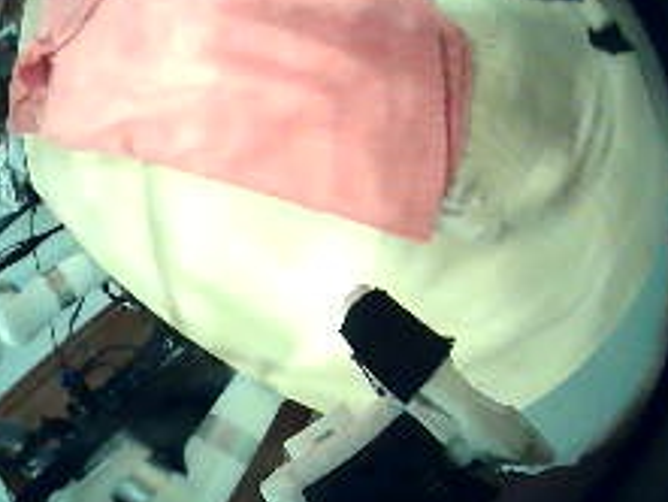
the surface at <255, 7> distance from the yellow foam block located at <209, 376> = Not found.
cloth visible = Y.
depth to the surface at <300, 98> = 106 millimetres.
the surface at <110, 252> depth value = 265 millimetres.
